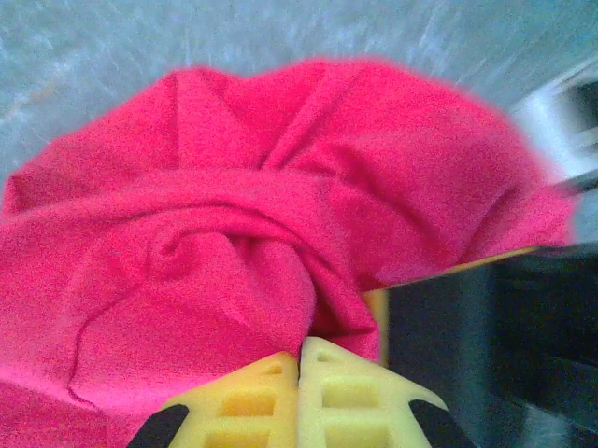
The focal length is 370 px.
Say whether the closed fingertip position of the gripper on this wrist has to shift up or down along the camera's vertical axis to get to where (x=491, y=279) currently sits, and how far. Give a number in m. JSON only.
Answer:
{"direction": "up", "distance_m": 0.018}

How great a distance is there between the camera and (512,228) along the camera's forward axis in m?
0.216

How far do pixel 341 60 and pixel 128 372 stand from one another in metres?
0.219

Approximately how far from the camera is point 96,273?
17.4cm

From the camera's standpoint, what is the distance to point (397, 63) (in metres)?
0.250

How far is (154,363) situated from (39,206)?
110 millimetres

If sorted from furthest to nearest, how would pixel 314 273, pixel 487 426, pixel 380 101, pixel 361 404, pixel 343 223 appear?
1. pixel 380 101
2. pixel 343 223
3. pixel 314 273
4. pixel 487 426
5. pixel 361 404

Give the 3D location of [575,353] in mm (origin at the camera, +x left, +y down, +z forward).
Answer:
(-72, 33, 93)

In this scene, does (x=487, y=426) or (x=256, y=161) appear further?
(x=256, y=161)

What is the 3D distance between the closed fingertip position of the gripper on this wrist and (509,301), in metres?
0.063

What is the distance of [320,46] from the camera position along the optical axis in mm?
240

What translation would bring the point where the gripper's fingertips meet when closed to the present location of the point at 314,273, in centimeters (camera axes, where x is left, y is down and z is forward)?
(-0.7, -1.4, 6.4)

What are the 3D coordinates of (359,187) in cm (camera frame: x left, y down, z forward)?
(-3.5, -2.0, 19.9)

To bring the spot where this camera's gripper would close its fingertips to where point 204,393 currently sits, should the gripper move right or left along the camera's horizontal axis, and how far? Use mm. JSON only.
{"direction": "left", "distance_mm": 18}

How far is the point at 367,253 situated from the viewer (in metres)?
0.194

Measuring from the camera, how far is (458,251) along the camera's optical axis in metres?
0.201

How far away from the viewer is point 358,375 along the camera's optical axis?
0.073 meters

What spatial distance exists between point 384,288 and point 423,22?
0.700 feet

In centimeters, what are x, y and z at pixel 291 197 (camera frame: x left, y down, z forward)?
(0.2, -1.3, 16.7)

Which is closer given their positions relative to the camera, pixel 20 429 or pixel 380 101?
pixel 20 429

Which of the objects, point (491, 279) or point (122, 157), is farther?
point (122, 157)

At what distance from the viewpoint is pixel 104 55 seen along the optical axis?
216 mm

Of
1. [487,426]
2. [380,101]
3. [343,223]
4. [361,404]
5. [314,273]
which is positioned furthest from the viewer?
[380,101]

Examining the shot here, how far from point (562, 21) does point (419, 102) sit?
0.156 metres

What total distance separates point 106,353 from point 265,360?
0.118 m

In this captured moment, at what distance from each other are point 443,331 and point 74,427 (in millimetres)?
178

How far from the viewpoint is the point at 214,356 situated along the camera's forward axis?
157mm
